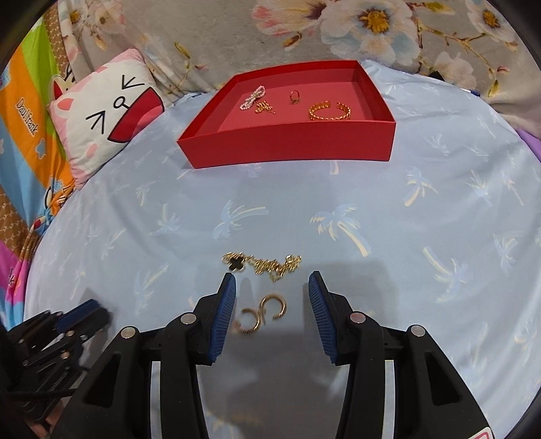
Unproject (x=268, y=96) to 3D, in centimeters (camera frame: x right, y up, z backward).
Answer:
(-0.7, 23.9, -33.1)

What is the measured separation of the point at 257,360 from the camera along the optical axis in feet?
0.358

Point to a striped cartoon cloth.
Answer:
(24, 141)

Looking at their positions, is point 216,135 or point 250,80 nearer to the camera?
point 216,135

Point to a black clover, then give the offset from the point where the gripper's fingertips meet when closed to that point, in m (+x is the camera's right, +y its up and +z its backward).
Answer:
(262, 263), offset (-0.008, 0.010, -0.022)

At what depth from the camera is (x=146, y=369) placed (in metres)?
0.057

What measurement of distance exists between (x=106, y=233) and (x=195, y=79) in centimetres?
49.9

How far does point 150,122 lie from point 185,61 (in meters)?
0.201

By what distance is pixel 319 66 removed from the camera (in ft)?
0.959

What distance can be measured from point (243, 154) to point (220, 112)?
0.145 m

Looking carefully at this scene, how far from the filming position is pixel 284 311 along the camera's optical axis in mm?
126

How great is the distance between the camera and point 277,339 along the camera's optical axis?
0.116 m

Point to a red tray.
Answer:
(287, 145)

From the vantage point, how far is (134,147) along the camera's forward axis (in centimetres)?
40.8

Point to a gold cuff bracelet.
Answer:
[329,110]

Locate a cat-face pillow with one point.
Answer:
[104, 111]

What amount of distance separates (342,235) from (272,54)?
481 millimetres

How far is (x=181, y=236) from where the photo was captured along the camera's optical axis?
7.35 inches

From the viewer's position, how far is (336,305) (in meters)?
0.086

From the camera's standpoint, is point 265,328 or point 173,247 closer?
point 265,328

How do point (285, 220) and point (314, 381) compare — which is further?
point (285, 220)

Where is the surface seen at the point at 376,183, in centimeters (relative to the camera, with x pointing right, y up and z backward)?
(9.7, 4.1, -17.5)
